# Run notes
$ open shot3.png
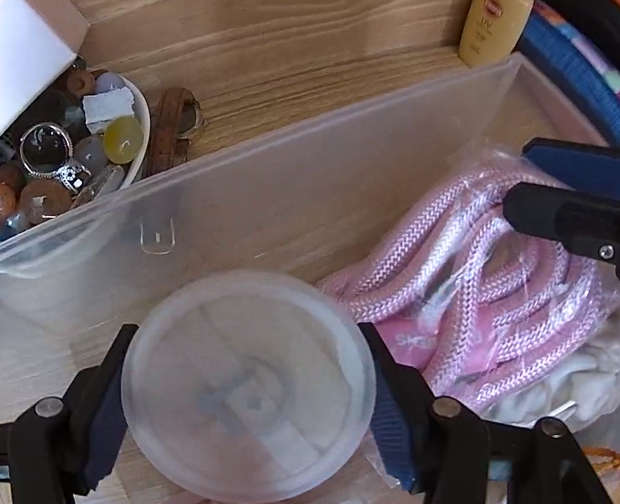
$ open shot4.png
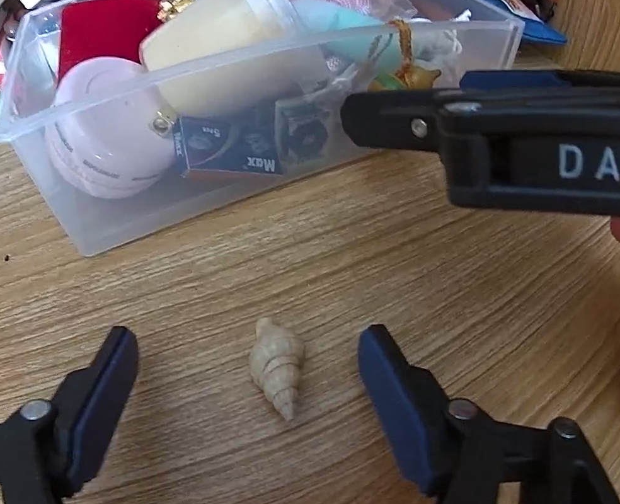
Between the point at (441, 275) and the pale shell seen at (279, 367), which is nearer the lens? pale shell seen at (279, 367)
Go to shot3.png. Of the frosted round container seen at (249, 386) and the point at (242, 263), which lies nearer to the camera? frosted round container seen at (249, 386)
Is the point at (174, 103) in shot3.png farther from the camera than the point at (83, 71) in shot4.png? yes
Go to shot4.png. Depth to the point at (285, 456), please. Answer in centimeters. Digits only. 11.2
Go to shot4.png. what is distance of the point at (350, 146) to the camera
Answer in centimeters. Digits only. 18.6
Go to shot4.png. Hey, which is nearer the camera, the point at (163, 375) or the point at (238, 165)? point at (163, 375)
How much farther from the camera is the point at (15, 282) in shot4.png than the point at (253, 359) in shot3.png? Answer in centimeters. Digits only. 5.0
